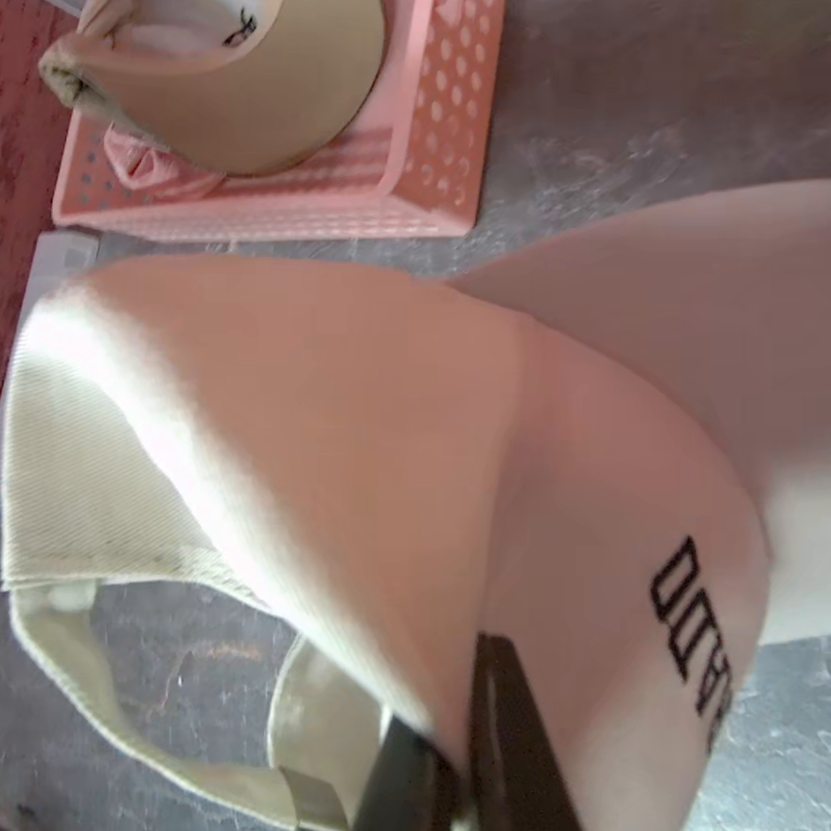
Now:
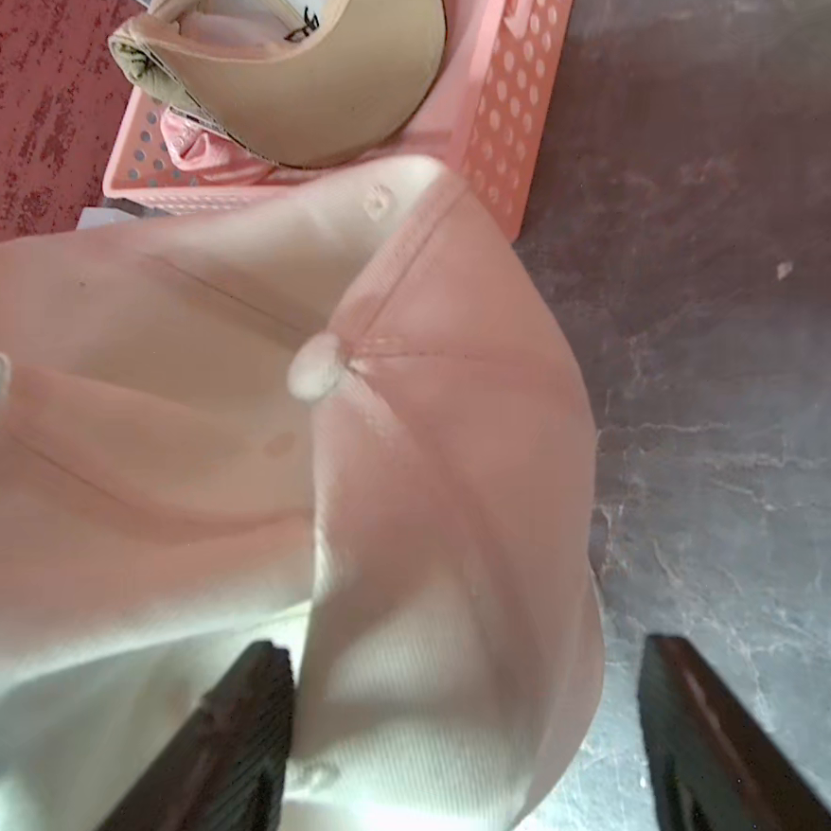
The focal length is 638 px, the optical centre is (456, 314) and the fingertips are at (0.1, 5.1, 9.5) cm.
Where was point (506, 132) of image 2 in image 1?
[450, 122]
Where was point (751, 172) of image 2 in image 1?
[698, 140]
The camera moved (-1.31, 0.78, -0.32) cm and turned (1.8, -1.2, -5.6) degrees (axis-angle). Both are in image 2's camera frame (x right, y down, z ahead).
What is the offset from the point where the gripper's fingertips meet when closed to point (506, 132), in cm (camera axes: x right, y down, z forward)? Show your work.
In image 1: (450, 122)
Lens distortion: small
With the camera's turn undone = (450, 122) rotated by (-1.8, 1.2, 5.6) degrees = (481, 145)
Disparity in x = 481 − 506 = -25 px
Pixels from centre = 481 − 456 = 25 px
Depth = (focal length × move right − pixels from centre × move ahead) / disparity = (638 × (-1.31) − 25 × (-0.32)) / (-25) = (-835.78 − (-8)) / (-25) = -827.78 / (-25) = 33.1 cm
Right of the camera ≈ 2.6 cm
Down from the camera ≈ -8.8 cm
Offset = (right, down, depth) − fingertips = (2.6, -8.8, 33.1) − (0.1, 5.1, 9.5) = (2.5, -13.9, 23.6) cm
Between the fingers? no
